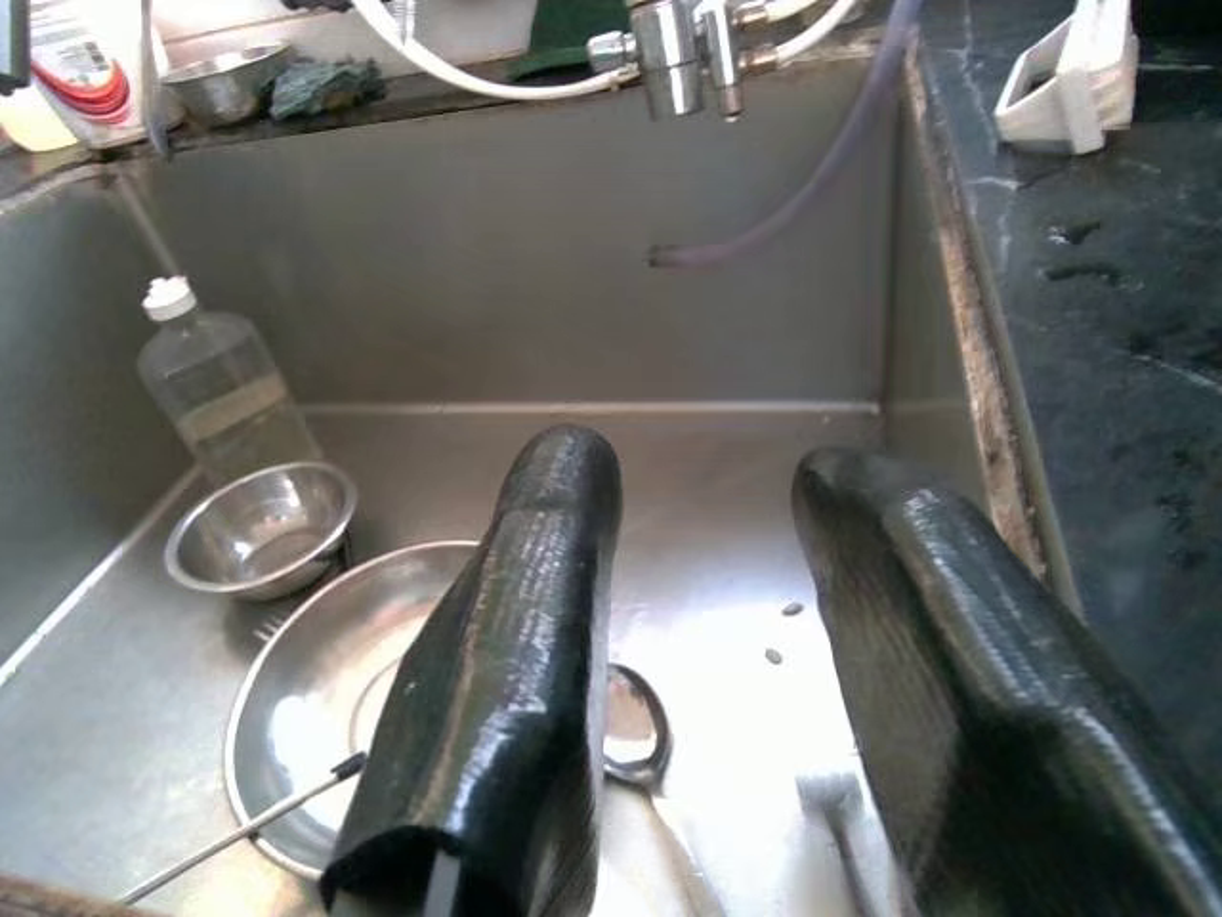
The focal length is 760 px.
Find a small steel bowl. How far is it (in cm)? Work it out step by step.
Position in the image: (260, 539)
Edges: (177, 580), (354, 491)
Size in the image = sqrt((354 - 177)**2 + (580 - 491)**2) = 198 px
True size ~ 11.3 cm
Distance from the camera = focal length * true size / size in the image = 760 * 11.3 / 198 = 43.4 cm
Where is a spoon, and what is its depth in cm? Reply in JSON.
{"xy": [638, 740], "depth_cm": 33.7}
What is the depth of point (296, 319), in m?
0.539
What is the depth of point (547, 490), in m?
0.077
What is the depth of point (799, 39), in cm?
28.5
